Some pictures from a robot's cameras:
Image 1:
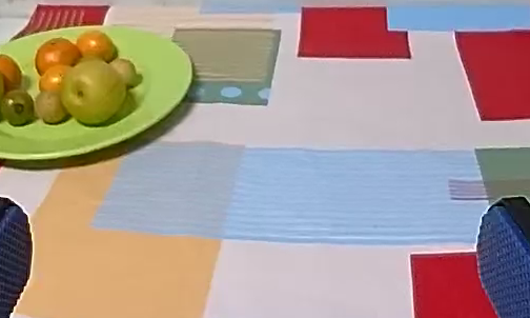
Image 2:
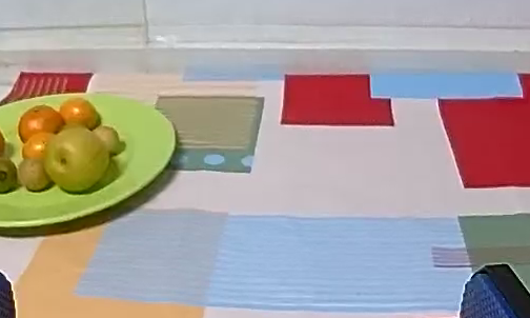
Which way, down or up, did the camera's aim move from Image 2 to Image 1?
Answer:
down
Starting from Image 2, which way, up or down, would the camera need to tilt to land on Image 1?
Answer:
down
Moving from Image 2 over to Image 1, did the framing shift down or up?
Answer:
down
